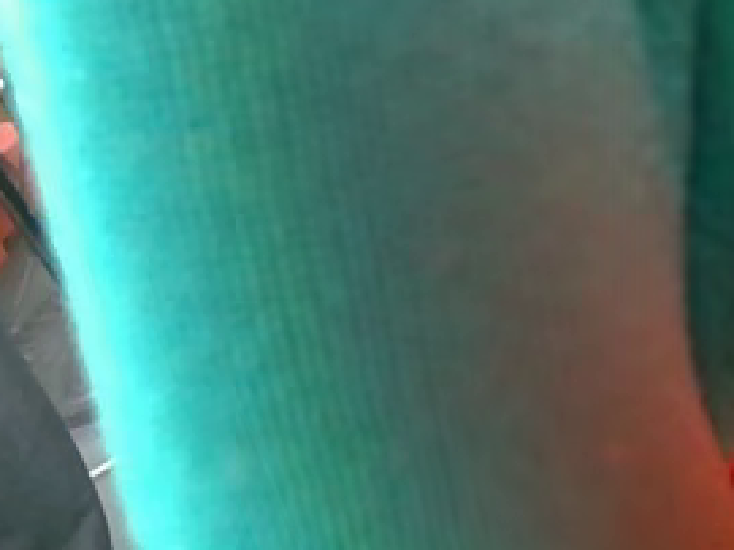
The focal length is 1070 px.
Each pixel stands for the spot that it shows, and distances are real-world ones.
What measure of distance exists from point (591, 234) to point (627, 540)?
0.016 metres

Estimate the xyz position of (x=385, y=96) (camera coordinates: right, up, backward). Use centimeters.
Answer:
(0.1, 0.8, -4.7)

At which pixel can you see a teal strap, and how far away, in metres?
[358,201], 0.048 metres

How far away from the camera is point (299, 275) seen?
49 millimetres

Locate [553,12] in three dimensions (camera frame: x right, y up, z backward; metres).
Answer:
(0.009, 0.012, -0.048)

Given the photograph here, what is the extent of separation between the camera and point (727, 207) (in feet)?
0.187

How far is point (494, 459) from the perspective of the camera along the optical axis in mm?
52

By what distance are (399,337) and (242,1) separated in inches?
0.66

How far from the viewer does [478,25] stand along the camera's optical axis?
0.047m

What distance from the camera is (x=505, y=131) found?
49mm

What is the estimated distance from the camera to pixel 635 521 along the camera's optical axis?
55 millimetres

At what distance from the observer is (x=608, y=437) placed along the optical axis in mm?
54

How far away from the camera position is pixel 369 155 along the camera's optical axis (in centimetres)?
4.7

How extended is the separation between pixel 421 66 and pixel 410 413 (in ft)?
0.053
